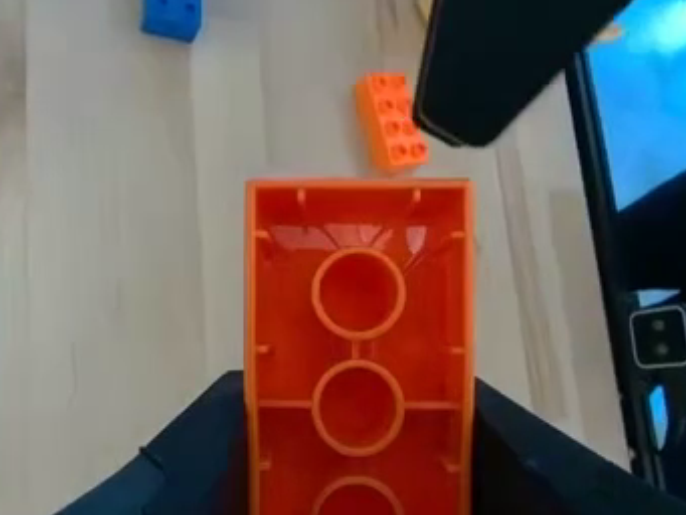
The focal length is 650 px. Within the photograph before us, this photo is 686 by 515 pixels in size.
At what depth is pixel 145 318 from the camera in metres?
0.347

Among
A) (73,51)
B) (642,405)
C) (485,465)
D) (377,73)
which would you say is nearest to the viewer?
(485,465)

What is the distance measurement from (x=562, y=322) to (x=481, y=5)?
0.447 m

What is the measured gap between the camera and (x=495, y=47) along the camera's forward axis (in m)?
0.089

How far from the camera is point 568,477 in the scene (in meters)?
0.070

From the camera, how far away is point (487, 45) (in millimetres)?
89

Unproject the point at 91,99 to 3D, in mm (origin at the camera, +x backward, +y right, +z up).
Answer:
(-363, -142, 89)

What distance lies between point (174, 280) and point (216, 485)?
1.000ft

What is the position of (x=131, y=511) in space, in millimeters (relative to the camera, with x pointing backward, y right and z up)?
(-60, -20, -24)

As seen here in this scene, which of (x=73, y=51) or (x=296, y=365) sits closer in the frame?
(x=296, y=365)

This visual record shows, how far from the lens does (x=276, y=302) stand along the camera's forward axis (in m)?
0.094

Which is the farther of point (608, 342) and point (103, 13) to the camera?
point (608, 342)

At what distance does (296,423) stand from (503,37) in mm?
59

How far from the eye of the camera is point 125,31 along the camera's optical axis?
384mm

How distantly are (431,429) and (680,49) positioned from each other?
2531 mm

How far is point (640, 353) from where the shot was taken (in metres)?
0.506

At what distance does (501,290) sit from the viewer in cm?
48.0

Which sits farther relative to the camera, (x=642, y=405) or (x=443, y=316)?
(x=642, y=405)

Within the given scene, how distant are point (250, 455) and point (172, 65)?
35.2cm

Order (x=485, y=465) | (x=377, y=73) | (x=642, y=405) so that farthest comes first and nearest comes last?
1. (x=642, y=405)
2. (x=377, y=73)
3. (x=485, y=465)

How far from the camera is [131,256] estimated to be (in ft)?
1.154

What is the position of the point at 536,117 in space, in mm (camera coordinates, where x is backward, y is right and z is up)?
(-543, 154, 112)

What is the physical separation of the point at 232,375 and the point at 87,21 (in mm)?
340
